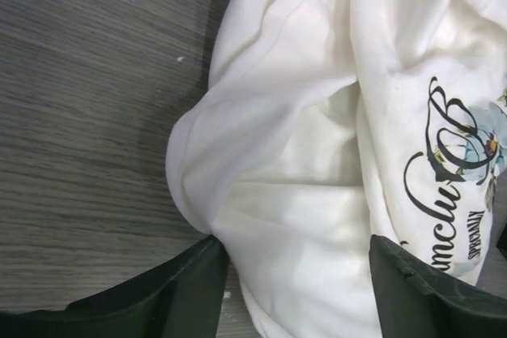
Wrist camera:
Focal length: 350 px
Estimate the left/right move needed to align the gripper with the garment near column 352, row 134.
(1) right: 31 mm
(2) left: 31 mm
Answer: 1
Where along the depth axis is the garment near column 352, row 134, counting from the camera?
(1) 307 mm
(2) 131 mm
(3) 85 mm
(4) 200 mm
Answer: 4
